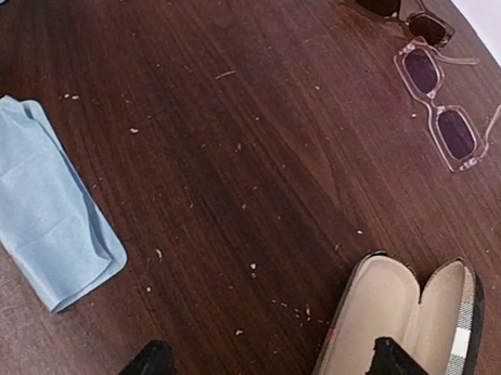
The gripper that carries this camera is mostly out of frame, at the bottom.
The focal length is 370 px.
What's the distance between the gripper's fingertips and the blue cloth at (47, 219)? 169 millimetres
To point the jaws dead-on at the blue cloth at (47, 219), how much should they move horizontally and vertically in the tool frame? left by 134 millimetres; down by 23 millimetres
